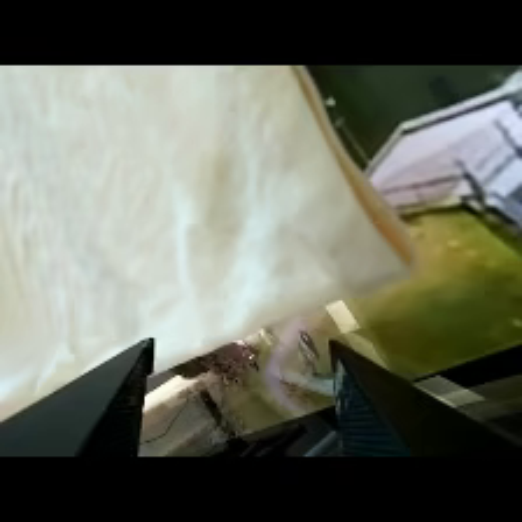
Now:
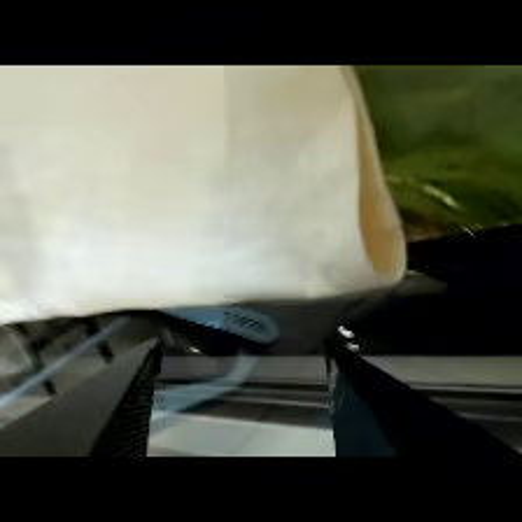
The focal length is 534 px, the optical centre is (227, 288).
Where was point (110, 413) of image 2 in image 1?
on the gripper
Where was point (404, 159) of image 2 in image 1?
moved
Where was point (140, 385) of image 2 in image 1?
on the gripper
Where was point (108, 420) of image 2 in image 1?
on the gripper
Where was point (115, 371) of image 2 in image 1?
on the gripper
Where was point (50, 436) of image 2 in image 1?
on the gripper
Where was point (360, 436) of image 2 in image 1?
on the gripper
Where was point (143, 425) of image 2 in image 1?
on the gripper
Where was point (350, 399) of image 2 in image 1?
on the gripper
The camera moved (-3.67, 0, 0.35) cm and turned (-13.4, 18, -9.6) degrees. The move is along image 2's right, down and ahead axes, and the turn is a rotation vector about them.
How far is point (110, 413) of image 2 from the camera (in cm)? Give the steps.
Match in image 1: it moves with the camera, so can't triangulate
Depth by eye ~ 12.4 cm
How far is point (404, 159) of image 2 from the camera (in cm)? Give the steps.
Match in image 1: it moved, so can't triangulate
Depth by eye ~ 14.9 cm
